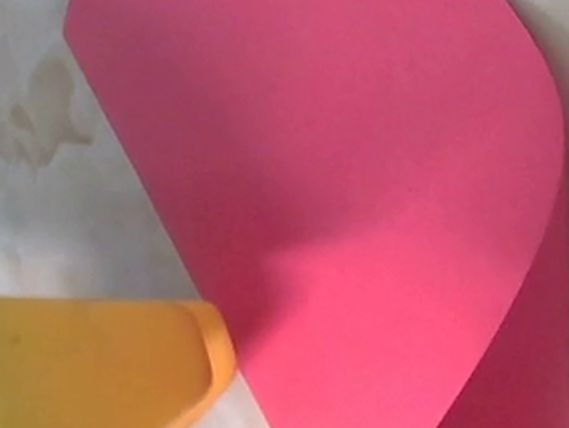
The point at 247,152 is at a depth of 162 mm.
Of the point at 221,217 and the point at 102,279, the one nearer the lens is the point at 221,217.
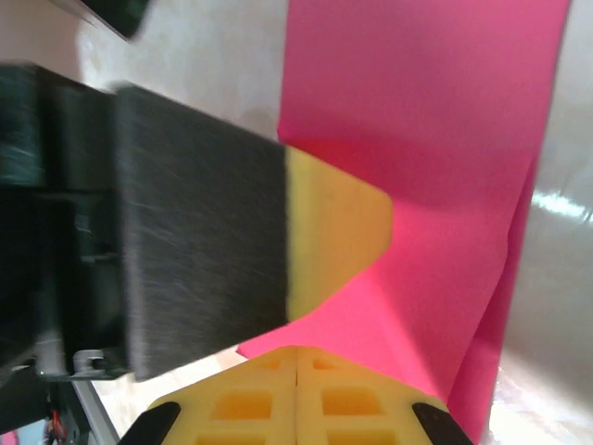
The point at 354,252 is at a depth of 82 mm.
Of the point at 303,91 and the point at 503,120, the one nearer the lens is the point at 503,120.
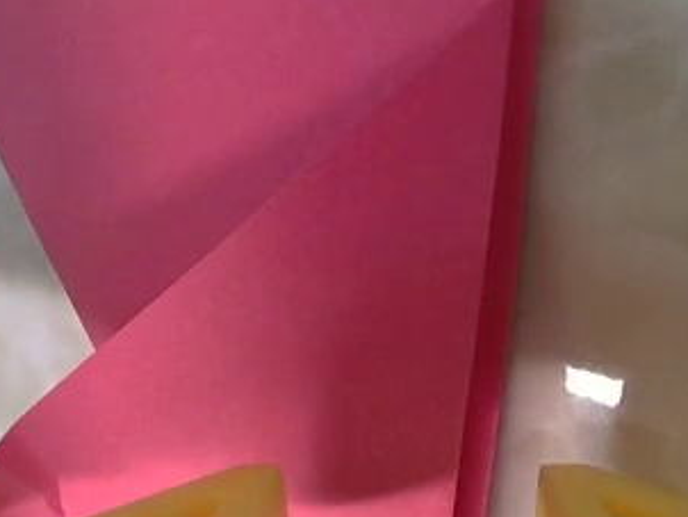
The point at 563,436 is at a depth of 101 mm.
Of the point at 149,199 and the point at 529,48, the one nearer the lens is the point at 529,48.
